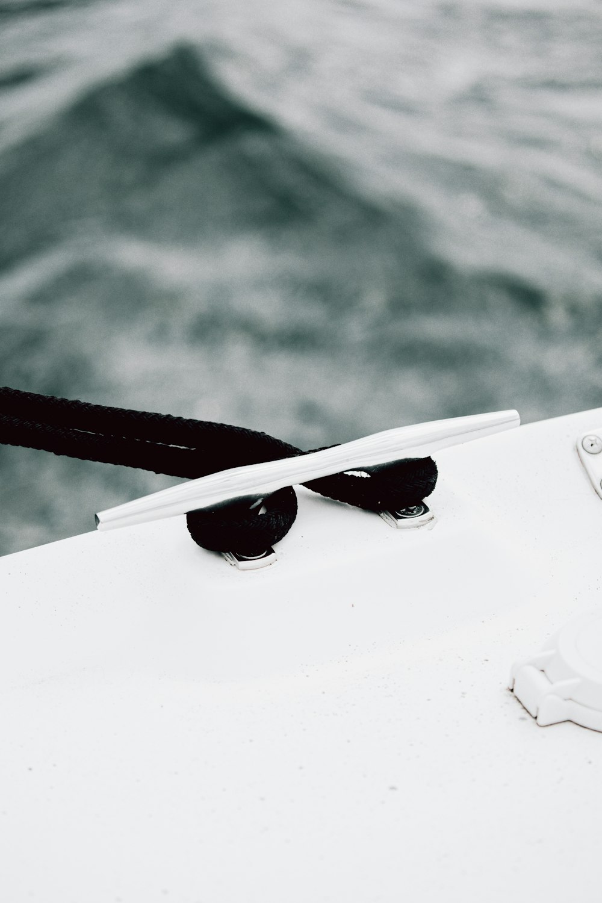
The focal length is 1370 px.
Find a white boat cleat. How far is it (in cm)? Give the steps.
Position in the image: (305, 469)
Edge pixels: (96, 519), (518, 415)
Size in the image = sqrt((518 - 96)^2 + (519 - 415)^2) = 435 px
True size: about 24.0 cm
Depth = focal length * true size / size in the image = 1370 * 24.0 / 435 = 75.6 cm
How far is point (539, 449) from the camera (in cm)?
88.1
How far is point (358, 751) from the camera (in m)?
0.652
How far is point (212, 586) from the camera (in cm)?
74.4
